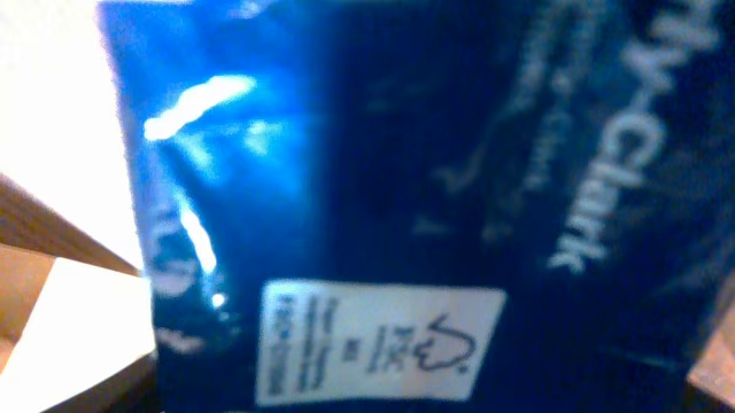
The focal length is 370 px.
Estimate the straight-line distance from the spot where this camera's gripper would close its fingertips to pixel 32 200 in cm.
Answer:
10.0

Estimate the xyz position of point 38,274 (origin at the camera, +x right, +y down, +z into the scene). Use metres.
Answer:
(-0.089, 0.018, 0.099)

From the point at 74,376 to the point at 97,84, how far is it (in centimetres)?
8.3

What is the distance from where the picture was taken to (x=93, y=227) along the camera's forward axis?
0.11 metres

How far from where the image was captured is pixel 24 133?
97mm

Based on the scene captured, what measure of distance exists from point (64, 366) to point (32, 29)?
0.09 metres

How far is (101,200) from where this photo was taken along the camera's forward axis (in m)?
0.10

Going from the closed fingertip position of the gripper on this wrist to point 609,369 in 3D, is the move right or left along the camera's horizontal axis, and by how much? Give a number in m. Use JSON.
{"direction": "right", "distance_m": 0.038}

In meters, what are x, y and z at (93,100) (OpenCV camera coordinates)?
(-0.070, -0.027, 0.094)

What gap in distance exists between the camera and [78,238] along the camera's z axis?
0.10 m

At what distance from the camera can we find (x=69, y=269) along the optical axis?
102mm

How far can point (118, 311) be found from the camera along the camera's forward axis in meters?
0.11

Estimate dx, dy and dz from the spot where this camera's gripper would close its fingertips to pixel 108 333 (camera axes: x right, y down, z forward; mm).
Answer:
(-77, 4, 15)

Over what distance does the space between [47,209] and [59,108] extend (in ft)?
0.10

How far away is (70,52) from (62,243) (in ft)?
0.17

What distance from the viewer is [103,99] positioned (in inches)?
3.69

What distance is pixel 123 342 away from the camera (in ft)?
0.37

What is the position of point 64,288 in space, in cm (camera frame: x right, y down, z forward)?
(-8.5, 2.3, 10.2)

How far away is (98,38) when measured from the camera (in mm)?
88

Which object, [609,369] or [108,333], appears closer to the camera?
[609,369]
